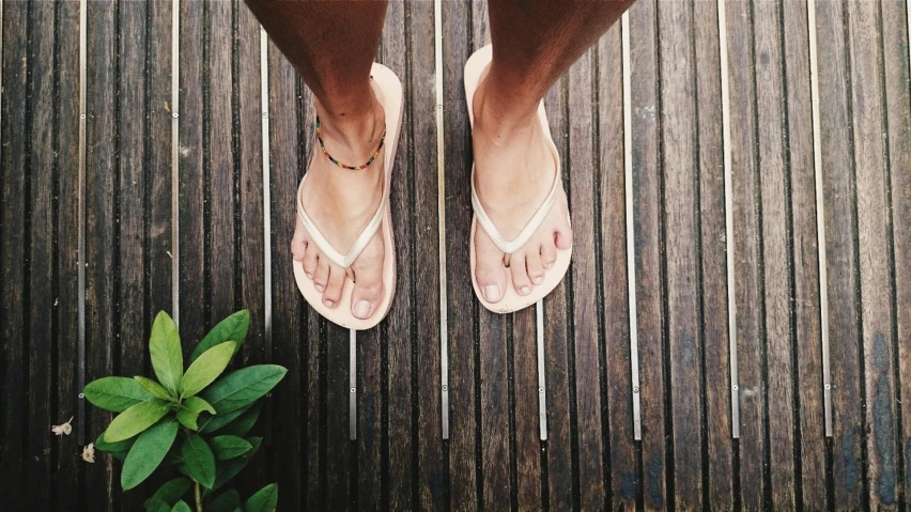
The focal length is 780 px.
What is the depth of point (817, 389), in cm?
79.7
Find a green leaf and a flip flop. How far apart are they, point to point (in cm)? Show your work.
Green leaf: at (166, 352), depth ~ 68.7 cm
Flip flop: at (379, 221), depth ~ 75.6 cm
Gap across the image ~ 21.7 cm
Depth gap = 75.6 - 68.7 = 6.9 cm
Distance = sqrt(gap across the image**2 + depth gap**2) = sqrt(21.7**2 + 6.9**2) = 22.8 cm
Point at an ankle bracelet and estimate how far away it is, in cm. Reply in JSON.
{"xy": [340, 164], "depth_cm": 70.5}
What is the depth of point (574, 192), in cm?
80.9
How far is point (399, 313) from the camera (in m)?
0.800
